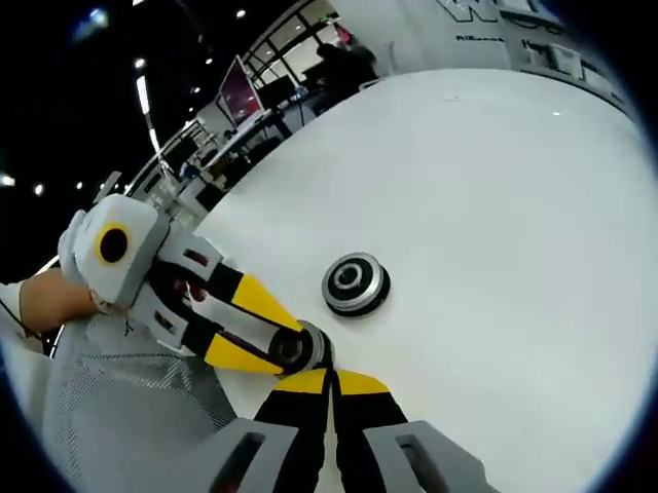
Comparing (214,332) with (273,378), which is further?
(273,378)

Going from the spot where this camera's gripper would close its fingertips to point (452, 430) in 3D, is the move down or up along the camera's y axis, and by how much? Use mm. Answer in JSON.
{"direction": "down", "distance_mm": 21}

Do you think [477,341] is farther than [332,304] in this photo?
No

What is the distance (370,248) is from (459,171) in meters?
0.120

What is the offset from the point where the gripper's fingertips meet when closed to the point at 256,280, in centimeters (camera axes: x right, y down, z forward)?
(-5.0, -5.1, 0.1)

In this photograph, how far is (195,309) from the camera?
251 mm

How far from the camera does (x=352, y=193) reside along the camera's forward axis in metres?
0.226

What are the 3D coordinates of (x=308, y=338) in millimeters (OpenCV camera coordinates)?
(-13, 44, 122)

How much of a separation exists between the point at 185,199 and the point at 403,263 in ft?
12.519

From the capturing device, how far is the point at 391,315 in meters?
0.128

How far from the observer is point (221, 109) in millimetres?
3892

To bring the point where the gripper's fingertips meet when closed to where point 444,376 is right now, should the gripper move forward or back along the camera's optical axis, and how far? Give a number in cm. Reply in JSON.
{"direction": "back", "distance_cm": 3.5}

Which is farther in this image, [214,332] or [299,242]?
[299,242]

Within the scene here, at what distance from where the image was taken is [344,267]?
14.0cm

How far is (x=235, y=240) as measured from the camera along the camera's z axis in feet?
0.994

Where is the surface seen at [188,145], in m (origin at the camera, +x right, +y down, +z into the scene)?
(-2.185, -1.805, 2.440)

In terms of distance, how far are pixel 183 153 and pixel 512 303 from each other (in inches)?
147.27

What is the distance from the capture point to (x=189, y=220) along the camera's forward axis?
3.613 metres

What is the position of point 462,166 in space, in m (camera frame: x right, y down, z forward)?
(0.129, -0.095, 0.171)

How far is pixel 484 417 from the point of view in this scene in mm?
66

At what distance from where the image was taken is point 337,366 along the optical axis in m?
0.123

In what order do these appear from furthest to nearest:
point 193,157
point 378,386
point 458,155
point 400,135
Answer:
point 193,157
point 400,135
point 458,155
point 378,386

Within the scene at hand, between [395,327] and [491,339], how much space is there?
2.31 inches

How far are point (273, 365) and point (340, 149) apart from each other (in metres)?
0.328

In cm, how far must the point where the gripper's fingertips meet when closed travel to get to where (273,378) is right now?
5.2

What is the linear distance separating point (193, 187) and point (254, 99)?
322.9 centimetres

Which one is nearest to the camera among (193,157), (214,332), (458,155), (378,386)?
(378,386)
